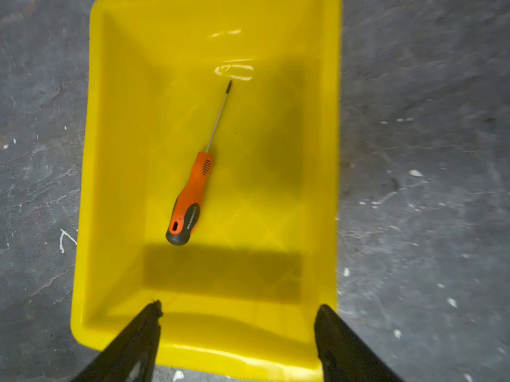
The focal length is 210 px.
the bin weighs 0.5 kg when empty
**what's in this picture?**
an orange and black screwdriver lies in a yellow plastic bin on a scuffed dark grey surface, with dark gripper fingers at the bottom edge.

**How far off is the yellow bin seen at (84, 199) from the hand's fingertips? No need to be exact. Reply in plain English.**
135 millimeters in a straight line.

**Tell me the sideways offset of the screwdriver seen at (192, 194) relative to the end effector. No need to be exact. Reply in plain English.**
That's 43 millimeters left.

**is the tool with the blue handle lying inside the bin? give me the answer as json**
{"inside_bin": true, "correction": "the handle is orange and black, not blue"}

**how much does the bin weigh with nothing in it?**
0.5 kg

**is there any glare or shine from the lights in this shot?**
yes, some shiny reflections

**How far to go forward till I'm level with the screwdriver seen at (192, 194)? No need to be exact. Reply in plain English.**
Approximately 115 millimeters.

